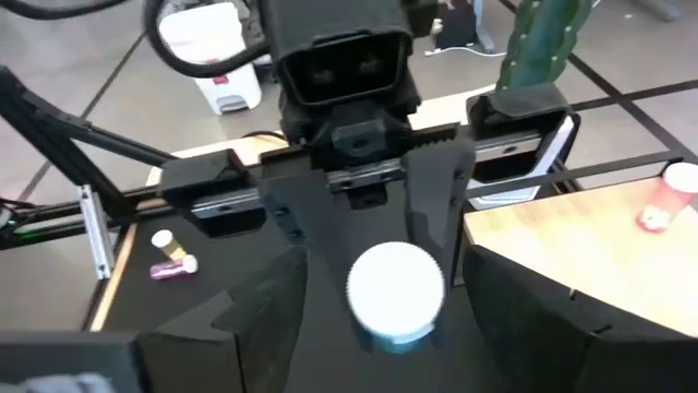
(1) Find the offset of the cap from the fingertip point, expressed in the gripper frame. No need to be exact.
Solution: 0 centimetres to the right / 0 centimetres down / 1 centimetre back
